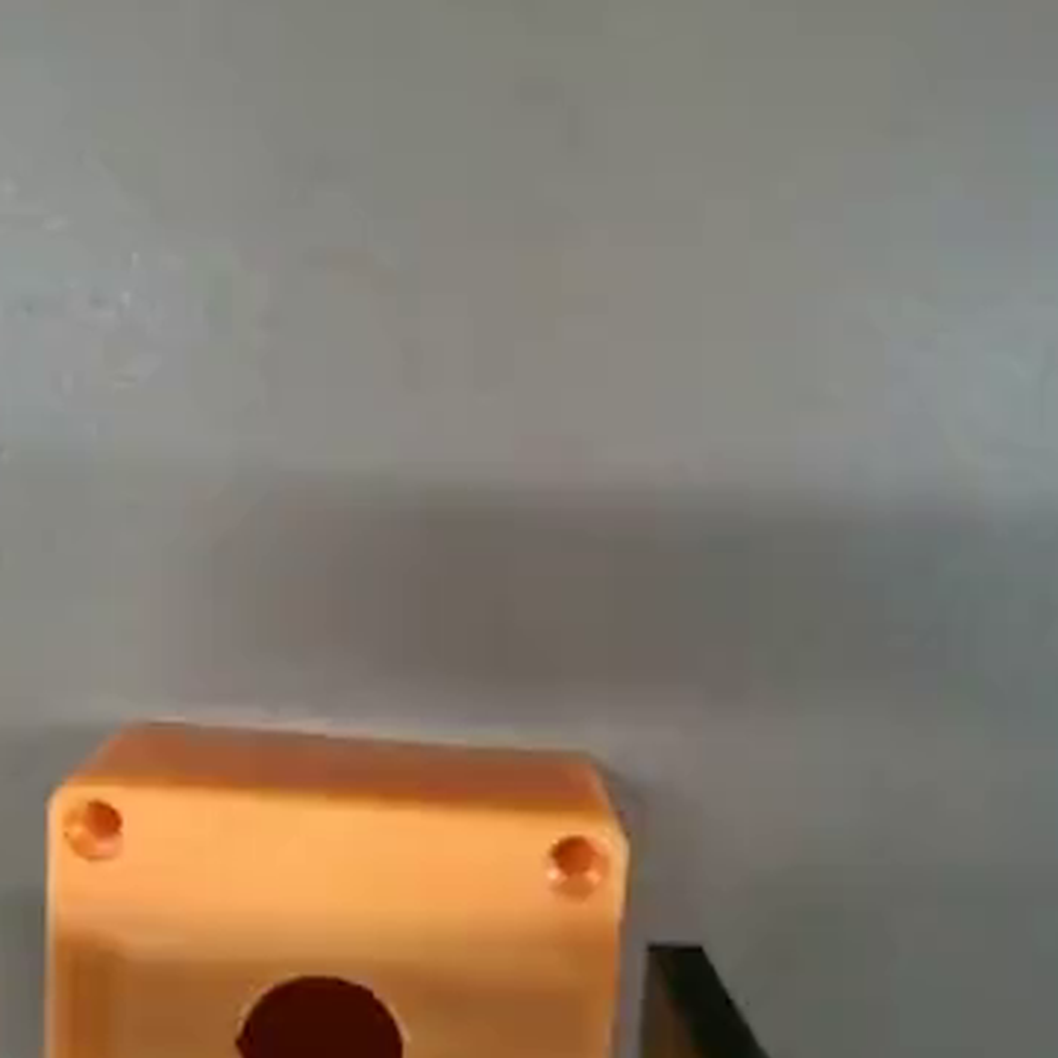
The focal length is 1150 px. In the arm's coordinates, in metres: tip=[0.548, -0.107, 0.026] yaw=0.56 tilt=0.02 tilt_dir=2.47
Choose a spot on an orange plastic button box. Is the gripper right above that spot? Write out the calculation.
Orange plastic button box: at (330, 988)
Going straight down, the gripper lands at: (318, 962)
Offset right in the picture ≈ 0.002 m
Offset up in the picture ≈ -0.004 m
Picture right, in the arm's axes = (cos(yaw), sin(yaw)) = (cos(0.56), sin(0.56)) = (0.847, 0.531)
Picture up, in the arm's axes = (-sin(yaw), cos(yaw)) = (-0.531, 0.847)
Move = offset right × picture right + offset up × picture up = 0.002 × (0.847, 0.531) + (-0.004) × (-0.531, 0.847) = (0.004, -0.002) m
New position = tip + move = (0.548, -0.107) + (0.004, -0.002) = (0.552, -0.109) m
Distance to move = √(0.004² + (-0.002)²) = 0.004 m
Lined up (within 0.02 m)? 0.004 < 0.02, so yes
